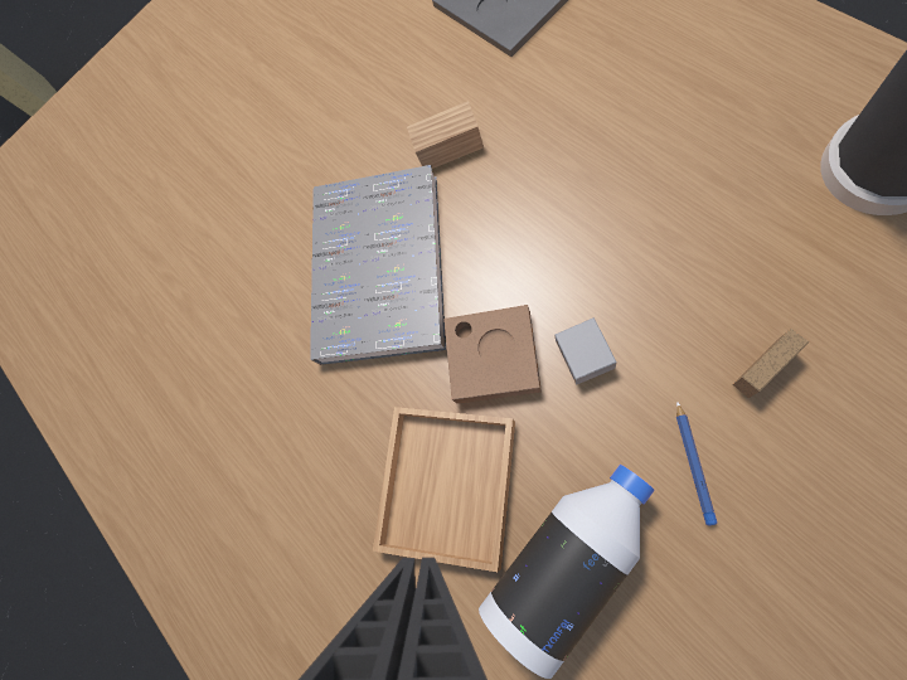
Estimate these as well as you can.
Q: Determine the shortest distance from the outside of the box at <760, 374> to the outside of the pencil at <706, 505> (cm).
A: 4.4 cm
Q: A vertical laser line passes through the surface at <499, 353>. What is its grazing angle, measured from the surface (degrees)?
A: 90 degrees
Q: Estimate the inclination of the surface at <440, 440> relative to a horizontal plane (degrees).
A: 0 degrees
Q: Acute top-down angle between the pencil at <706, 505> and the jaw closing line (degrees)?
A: 83 degrees
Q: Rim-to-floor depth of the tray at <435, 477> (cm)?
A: 1.5 cm
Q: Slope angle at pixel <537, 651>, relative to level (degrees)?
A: 25 degrees
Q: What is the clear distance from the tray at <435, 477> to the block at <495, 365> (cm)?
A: 1.1 cm
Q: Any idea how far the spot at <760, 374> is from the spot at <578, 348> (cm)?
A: 13.5 cm
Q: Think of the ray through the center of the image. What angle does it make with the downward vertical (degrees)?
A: 20 degrees
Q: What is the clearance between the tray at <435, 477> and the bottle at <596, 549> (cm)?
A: 0.8 cm
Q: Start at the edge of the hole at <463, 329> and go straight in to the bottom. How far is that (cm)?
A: 1.4 cm
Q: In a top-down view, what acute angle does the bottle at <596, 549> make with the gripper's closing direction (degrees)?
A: 49 degrees
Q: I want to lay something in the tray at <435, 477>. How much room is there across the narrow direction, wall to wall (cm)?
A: 9.4 cm
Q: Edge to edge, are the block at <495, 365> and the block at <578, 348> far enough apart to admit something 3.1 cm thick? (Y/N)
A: N
